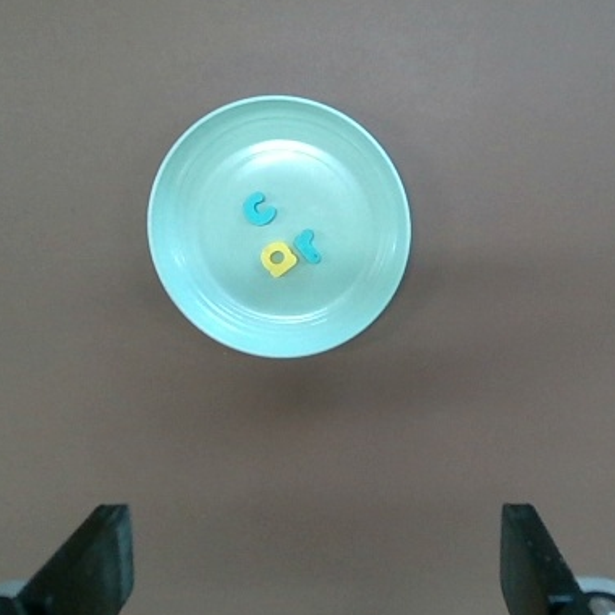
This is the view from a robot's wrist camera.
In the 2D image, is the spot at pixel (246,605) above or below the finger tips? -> Below
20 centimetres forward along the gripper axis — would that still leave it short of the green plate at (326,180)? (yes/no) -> Yes
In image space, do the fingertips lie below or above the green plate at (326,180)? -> Below
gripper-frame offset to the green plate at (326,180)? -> 1.5 centimetres left / 11.1 centimetres up / 32.7 centimetres forward
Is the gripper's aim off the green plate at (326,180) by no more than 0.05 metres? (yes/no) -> No
